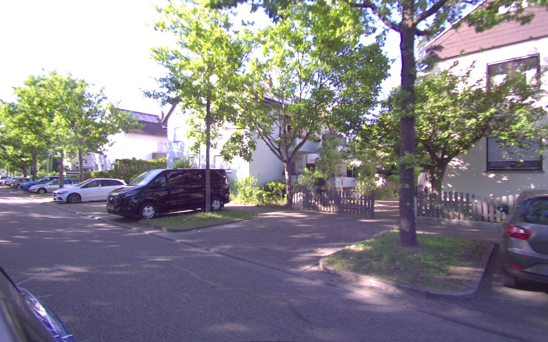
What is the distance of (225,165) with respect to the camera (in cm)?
2093

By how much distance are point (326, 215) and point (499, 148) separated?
6.82 m

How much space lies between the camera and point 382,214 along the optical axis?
37.2 ft

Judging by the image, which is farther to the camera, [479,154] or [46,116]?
[46,116]

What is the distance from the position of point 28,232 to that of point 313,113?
10.6 meters

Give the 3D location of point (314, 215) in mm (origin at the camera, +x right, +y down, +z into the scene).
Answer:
(1732, 1727, 11124)

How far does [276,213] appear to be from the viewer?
38.3ft

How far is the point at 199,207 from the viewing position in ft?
40.0

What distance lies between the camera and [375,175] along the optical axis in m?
20.3

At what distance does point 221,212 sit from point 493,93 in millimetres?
10025

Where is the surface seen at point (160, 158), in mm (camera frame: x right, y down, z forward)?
(-13778, -1392, 35997)

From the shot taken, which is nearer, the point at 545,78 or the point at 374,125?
the point at 545,78

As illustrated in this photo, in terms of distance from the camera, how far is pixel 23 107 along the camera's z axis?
23.0 metres

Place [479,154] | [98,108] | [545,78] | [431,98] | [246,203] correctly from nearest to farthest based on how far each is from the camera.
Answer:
1. [545,78]
2. [431,98]
3. [479,154]
4. [246,203]
5. [98,108]

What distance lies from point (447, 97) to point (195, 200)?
975 centimetres

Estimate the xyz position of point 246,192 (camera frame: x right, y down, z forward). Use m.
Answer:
(-1.24, 1.17, 15.27)

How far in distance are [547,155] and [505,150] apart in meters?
1.15

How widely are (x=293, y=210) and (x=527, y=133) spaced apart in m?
8.12

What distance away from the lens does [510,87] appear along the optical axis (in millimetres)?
8169

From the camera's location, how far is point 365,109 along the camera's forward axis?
12.1 meters

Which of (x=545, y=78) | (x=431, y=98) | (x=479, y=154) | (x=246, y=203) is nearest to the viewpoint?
(x=545, y=78)

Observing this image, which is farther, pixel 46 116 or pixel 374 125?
pixel 46 116

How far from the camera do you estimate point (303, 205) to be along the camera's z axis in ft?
41.1
